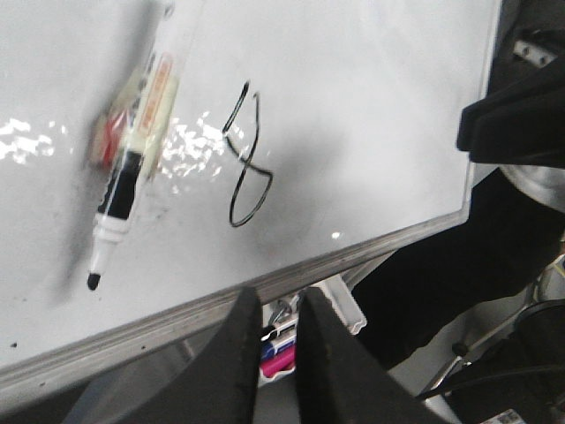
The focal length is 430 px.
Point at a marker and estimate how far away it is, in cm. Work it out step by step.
Pixel: (150, 105)
Endpoints: (120, 137), (160, 148)
Apparent span = sqrt((160 - 120)**2 + (148 - 137)**2) = 41 px
Real span ~ 1.9 cm
Depth = focal length * real span / apparent span = 430 * 1.9 / 41 = 19.9 cm
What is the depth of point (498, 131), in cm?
18.6
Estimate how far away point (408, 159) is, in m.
0.457
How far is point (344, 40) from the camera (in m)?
0.329
